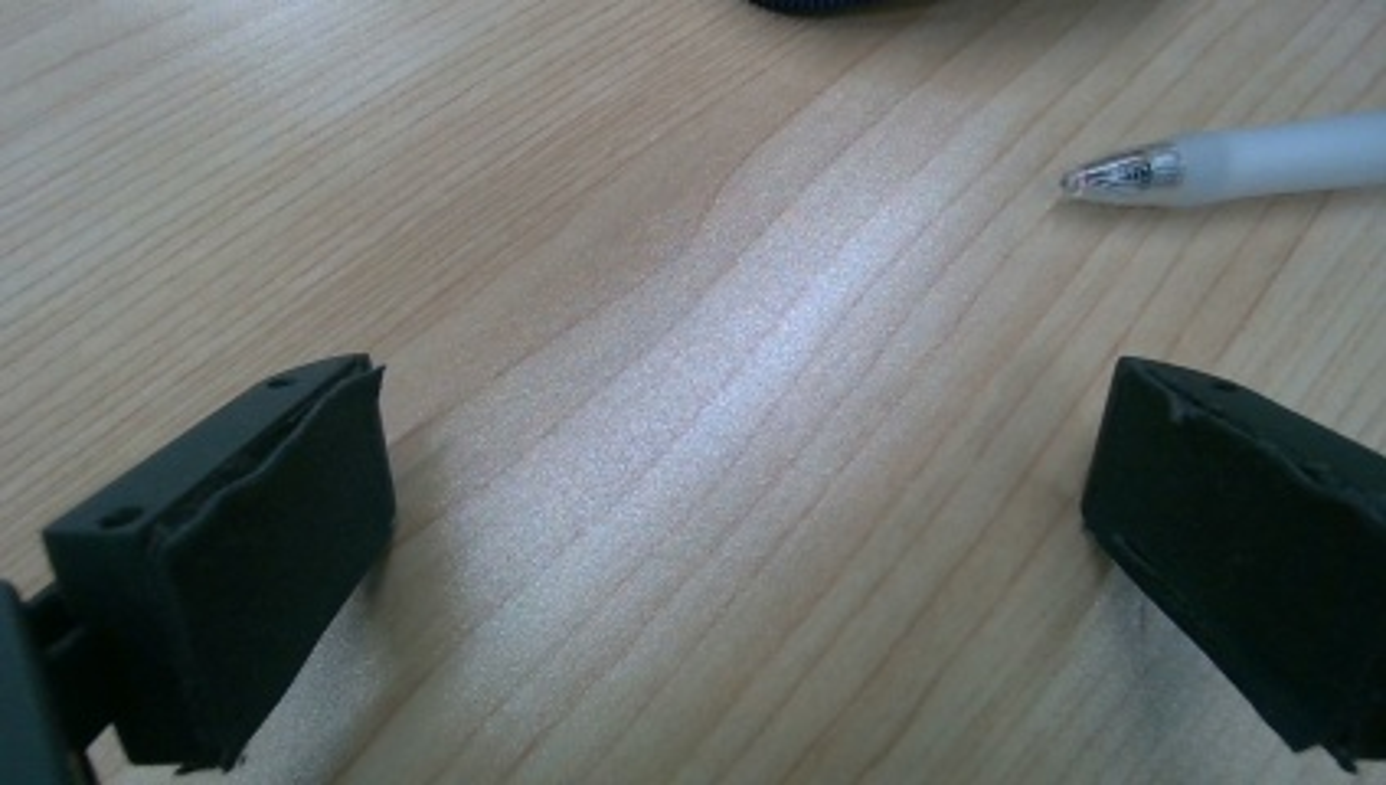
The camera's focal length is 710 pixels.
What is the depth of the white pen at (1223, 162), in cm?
10.9
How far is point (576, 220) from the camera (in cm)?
11.4
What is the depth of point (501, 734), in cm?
8.5
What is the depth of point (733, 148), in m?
0.120
